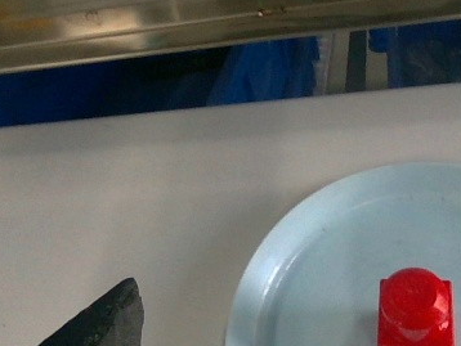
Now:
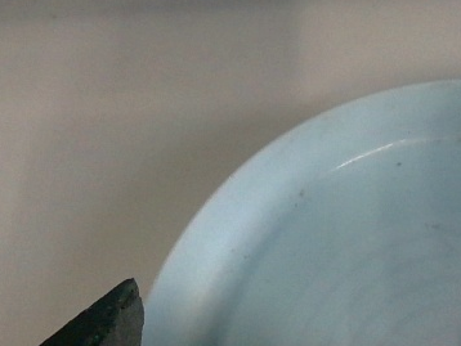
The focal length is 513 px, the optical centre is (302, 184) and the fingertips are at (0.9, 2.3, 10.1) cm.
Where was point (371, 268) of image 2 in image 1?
[364, 266]
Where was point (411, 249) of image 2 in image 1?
[386, 255]
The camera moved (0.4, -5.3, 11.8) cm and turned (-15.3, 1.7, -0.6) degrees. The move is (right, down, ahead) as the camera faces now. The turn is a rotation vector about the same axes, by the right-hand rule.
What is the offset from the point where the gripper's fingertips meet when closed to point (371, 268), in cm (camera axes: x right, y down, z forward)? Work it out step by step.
Same point in image 1: (364, 266)
Lens distortion: small
Corrected for the turn = (364, 266) rotated by (15.3, -1.7, 0.6) degrees = (348, 129)
Parallax in y = 129 - 268 = -139 px
Pixels from centre = 129 - 184 = -55 px
Depth = (focal length * move down - pixels from centre * move ahead) / parallax = (513 * (-5.3) - (-55) * 11.8) / (-139) = (-2718.9 - (-649)) / (-139) = -2069.9 / (-139) = 14.9 cm
Right of the camera = (x - centre x) * depth / focal length = (371 - 302) * 14.9 / 513 = 2.0 cm
Down from the camera = (y - centre y) * depth / focal length = (268 - 184) * 14.9 / 513 = 2.4 cm
From the fingertips = (right, down, depth) - fingertips = (2.0, 2.4, 14.9) - (0.9, 2.3, 10.1) = (1.1, 0.1, 4.8) cm
Would closing now pinch that exact spot? no
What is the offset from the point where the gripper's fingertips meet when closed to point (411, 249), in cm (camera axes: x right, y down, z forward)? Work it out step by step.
Same point in image 1: (386, 255)
Lens distortion: small
Corrected for the turn = (386, 255) rotated by (15.3, -1.7, 0.6) degrees = (370, 118)
Parallax in y = 118 - 249 = -131 px
Pixels from centre = 118 - 184 = -66 px
Depth = (focal length * move down - pixels from centre * move ahead) / parallax = (513 * (-5.3) - (-66) * 11.8) / (-131) = (-2718.9 - (-778.8)) / (-131) = -1940.1 / (-131) = 14.8 cm
Right of the camera = (x - centre x) * depth / focal length = (411 - 302) * 14.8 / 513 = 3.1 cm
Down from the camera = (y - centre y) * depth / focal length = (249 - 184) * 14.8 / 513 = 1.9 cm
From the fingertips = (right, down, depth) - fingertips = (3.1, 1.9, 14.8) - (0.9, 2.3, 10.1) = (2.2, -0.4, 4.7) cm
Would closing now pinch that exact spot? no
